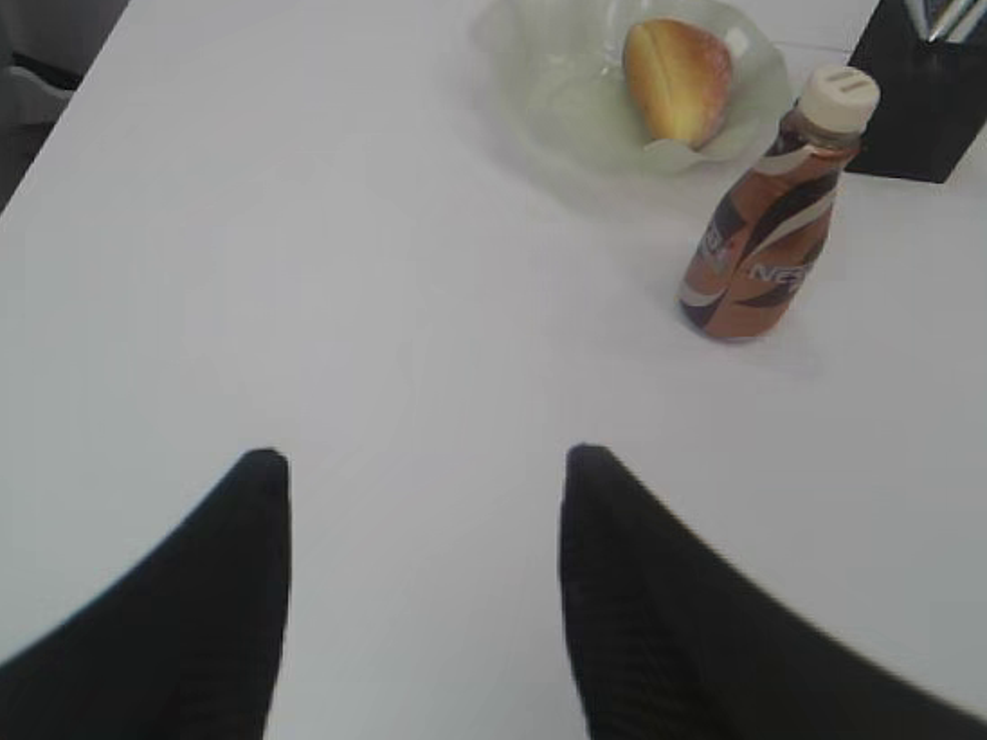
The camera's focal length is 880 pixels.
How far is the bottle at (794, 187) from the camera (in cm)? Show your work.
Real size ~ 16.6 cm
Opposite edges: (705, 336), (864, 72)
Apparent size = sqrt((864 - 705)**2 + (336 - 72)**2) = 308 px
Depth = focal length * real size / apparent size = 880 * 16.6 / 308 = 47.4 cm
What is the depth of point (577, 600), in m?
0.110
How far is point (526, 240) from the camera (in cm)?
55.0
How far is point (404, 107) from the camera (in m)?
0.627
